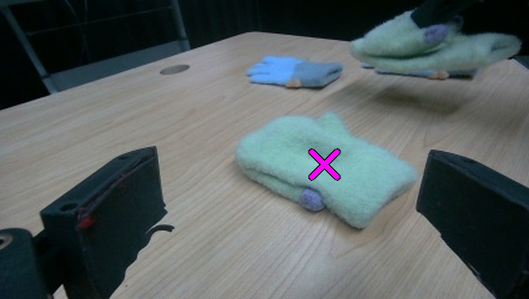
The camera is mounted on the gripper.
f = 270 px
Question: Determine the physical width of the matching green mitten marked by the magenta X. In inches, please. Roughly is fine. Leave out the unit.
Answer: 4

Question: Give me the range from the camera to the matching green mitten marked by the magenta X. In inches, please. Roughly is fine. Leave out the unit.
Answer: 7

